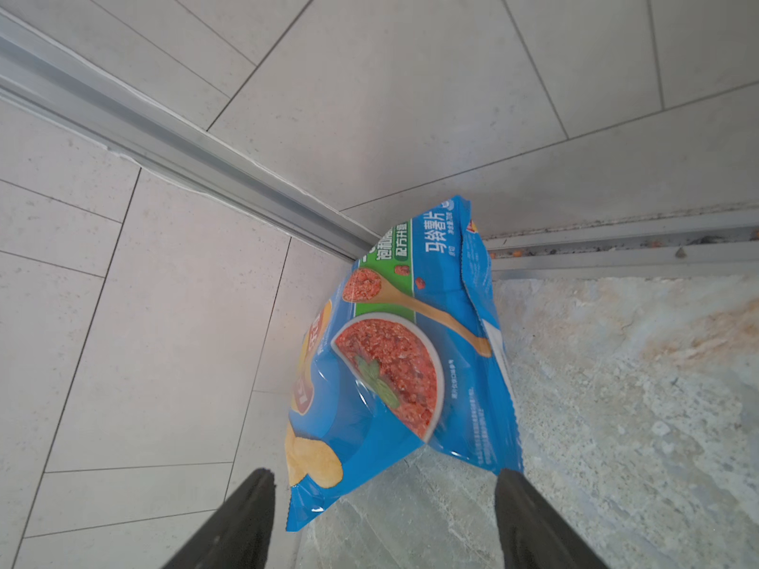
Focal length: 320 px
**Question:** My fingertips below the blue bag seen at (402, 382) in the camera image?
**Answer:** Yes

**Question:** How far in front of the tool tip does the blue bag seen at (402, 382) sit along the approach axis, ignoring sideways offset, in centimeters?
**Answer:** About 5.3 cm

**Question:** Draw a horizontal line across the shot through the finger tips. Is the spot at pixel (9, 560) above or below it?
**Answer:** Below

